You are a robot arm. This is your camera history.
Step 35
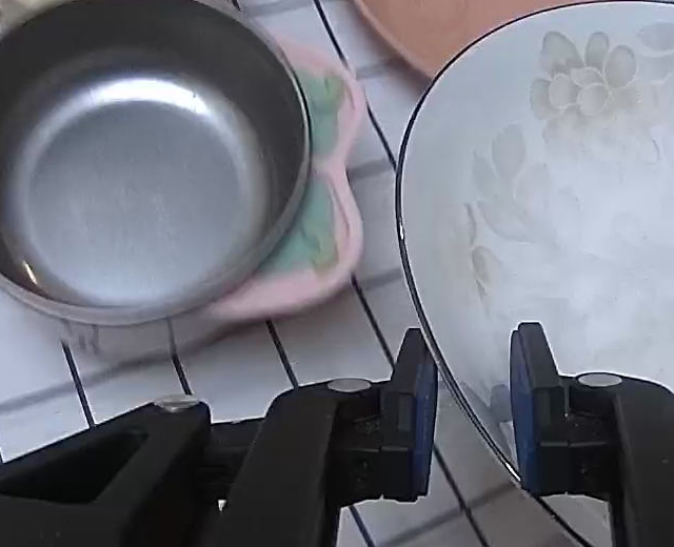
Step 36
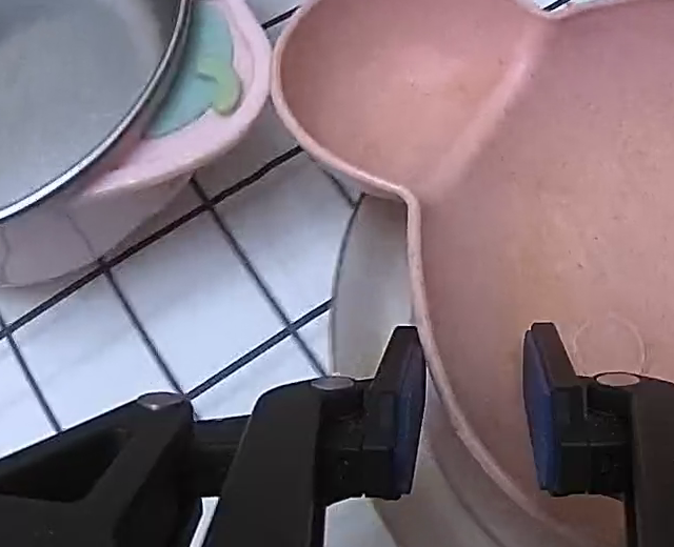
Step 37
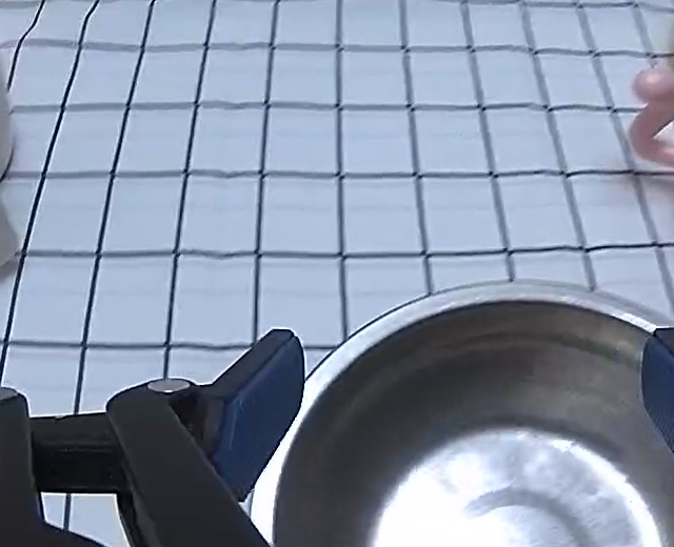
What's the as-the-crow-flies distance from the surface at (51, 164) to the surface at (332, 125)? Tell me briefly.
About 6.0 inches, straight-line.

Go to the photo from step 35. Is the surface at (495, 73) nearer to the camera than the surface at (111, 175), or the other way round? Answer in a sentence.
The surface at (495, 73) is nearer the lens.

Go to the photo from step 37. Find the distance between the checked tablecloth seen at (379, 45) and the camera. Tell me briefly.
Close to 17.5 inches.

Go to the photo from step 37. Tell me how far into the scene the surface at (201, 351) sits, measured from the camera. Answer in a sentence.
It's roughly 13.3 inches from the lens.

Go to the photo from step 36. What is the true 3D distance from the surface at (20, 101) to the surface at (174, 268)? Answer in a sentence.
My estimate is 2.8 inches.

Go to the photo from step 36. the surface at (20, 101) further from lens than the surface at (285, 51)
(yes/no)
yes

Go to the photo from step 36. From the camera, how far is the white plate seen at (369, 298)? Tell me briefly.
7.9 inches from the camera.

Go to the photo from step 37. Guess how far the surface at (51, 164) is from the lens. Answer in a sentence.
That's 15.4 inches.

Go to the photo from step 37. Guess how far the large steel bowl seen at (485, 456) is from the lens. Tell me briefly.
About 12.2 inches.

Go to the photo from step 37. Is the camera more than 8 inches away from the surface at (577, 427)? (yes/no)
yes

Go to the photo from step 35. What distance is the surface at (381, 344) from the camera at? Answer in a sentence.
It's roughly 12.1 inches from the lens.

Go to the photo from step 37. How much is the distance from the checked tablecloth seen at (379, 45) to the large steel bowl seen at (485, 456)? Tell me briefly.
Roughly 9.8 inches in a straight line.

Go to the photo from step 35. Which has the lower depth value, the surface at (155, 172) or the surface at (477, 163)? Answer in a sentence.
It looks like the surface at (477, 163) is nearer.

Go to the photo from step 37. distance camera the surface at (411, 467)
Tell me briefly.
Estimated at 12.0 inches.

